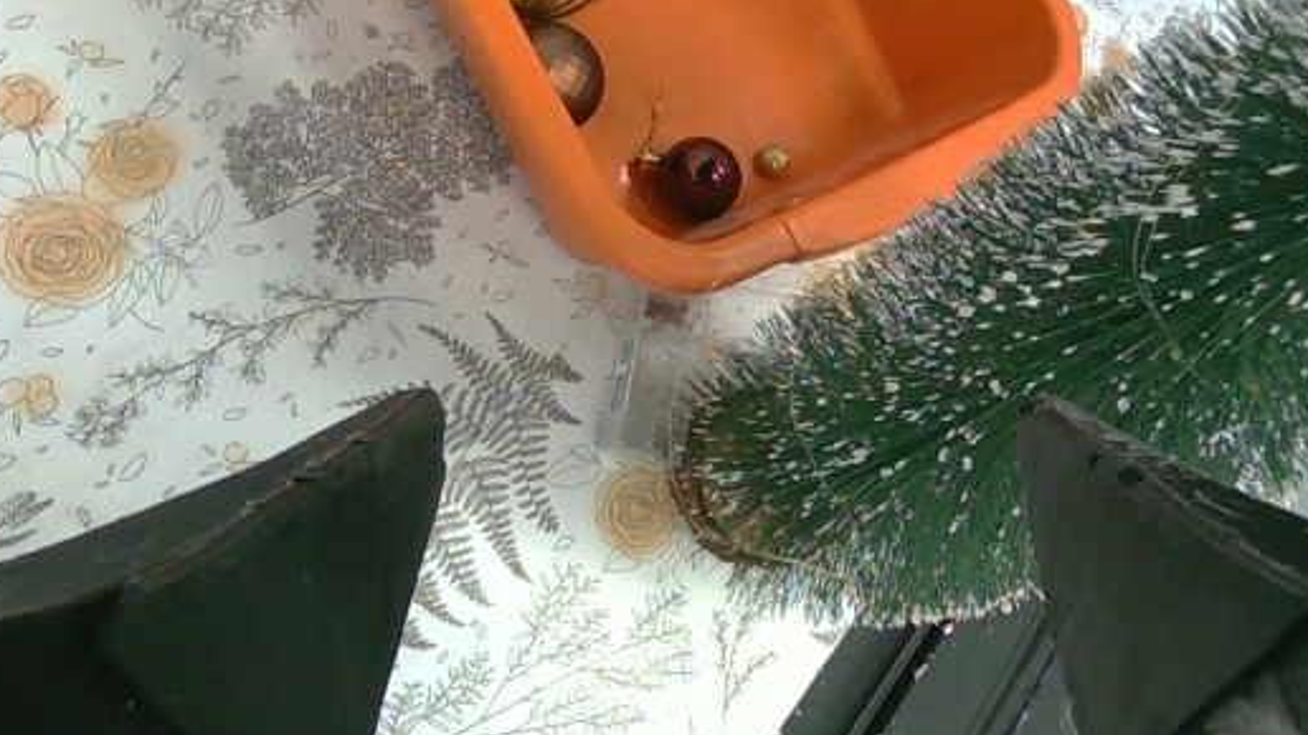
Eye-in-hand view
Would turning the camera right reduce the error in centring the orange tray at [893, 31]?

yes

Which vertical edge of the frame is not the closest one to the orange tray at [893, 31], right or left?

left

